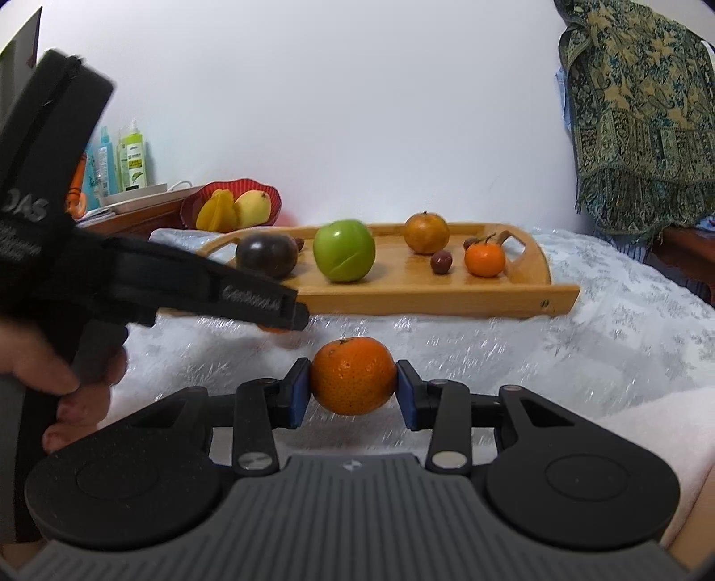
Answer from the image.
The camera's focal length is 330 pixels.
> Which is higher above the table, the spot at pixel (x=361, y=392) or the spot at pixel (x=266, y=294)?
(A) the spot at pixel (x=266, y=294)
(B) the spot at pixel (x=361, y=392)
A
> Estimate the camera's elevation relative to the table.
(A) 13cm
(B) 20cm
A
